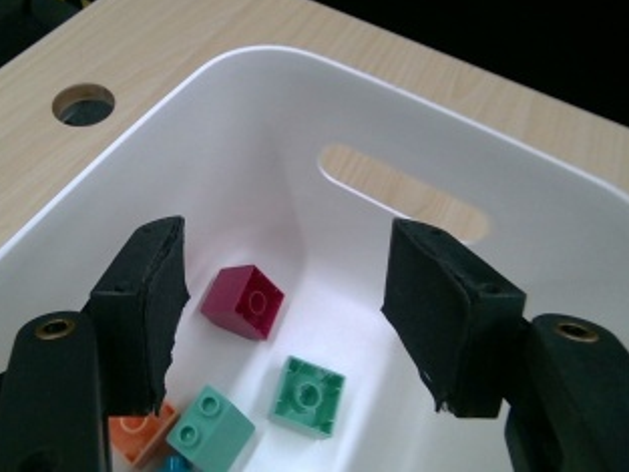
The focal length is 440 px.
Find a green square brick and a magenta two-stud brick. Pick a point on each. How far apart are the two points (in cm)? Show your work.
Green square brick: pixel (306, 404), depth ~ 22.3 cm
Magenta two-stud brick: pixel (240, 306), depth ~ 24.3 cm
Offset in the image plane ~ 5.8 cm
Depth offset = 24.3 - 22.3 = 2.0 cm
Total distance = sqrt(offset in the image plane**2 + depth offset**2) = sqrt(5.8**2 + 2.0**2) = 6.1 cm
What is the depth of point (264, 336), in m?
0.247
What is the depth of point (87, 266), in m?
0.158
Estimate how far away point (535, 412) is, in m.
0.067
